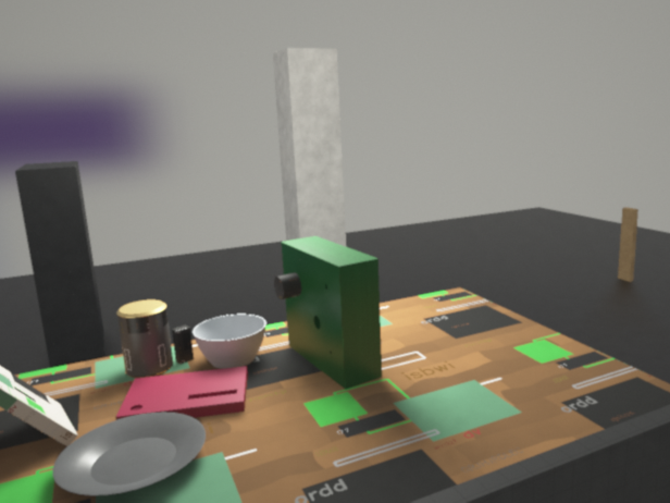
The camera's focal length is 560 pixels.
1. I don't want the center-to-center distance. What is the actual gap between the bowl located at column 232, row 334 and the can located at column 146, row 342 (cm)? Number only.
4
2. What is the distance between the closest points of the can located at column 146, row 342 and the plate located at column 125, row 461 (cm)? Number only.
15
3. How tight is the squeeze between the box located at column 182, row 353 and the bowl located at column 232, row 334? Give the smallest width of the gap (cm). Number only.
1
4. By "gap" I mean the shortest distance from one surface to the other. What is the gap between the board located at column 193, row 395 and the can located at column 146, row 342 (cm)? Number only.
3
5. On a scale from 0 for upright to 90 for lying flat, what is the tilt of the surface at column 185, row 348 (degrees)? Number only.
0
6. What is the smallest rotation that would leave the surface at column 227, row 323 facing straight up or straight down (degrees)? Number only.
76
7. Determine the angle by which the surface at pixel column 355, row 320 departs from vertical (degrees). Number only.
0
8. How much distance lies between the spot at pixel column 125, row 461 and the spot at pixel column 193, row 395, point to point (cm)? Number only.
14
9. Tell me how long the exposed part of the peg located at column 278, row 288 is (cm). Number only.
3
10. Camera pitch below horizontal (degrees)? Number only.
14
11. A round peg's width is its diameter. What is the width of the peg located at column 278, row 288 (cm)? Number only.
4
